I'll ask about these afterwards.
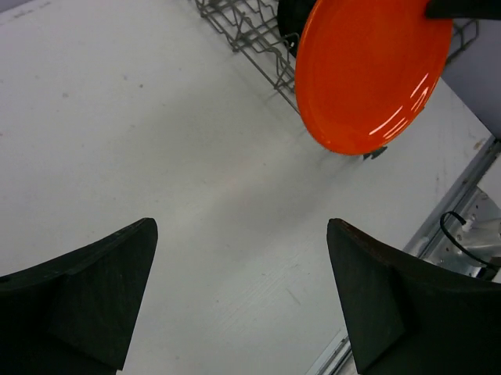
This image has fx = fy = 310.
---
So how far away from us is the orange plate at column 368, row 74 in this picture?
10.2 inches.
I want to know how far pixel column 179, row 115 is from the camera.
Its depth is about 18.8 inches.
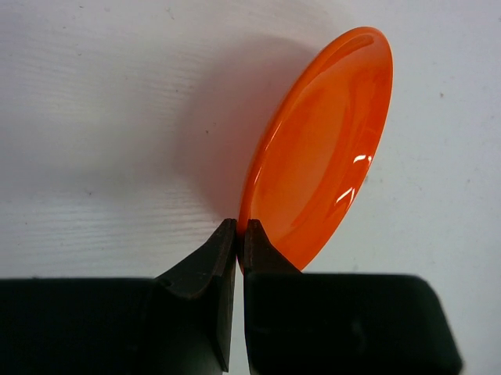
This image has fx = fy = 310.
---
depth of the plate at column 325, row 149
The depth is 8.2 inches.
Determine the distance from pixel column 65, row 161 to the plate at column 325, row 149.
Roughly 6.2 inches in a straight line.
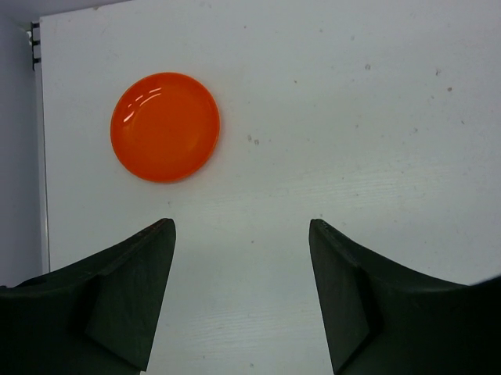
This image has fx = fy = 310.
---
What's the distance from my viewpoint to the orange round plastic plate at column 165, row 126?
16.1 inches or so.
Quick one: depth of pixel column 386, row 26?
15.9 inches, roughly.
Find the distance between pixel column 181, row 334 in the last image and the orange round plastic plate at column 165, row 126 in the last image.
Close to 10.8 inches.
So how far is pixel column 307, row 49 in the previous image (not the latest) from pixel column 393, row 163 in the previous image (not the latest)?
4.7 inches
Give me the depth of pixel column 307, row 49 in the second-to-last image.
About 7.6 inches.
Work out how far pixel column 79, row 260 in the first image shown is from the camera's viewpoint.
It's about 3.6 inches away.
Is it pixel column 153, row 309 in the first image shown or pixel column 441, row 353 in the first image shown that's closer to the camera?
Pixel column 441, row 353 in the first image shown sits closer.
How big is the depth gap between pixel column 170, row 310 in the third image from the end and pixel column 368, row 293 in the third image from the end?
It's 12.2 inches deeper.
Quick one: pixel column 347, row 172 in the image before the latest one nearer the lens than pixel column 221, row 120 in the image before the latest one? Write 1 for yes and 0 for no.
0
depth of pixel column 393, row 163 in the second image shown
Somewhere near 9.8 inches.
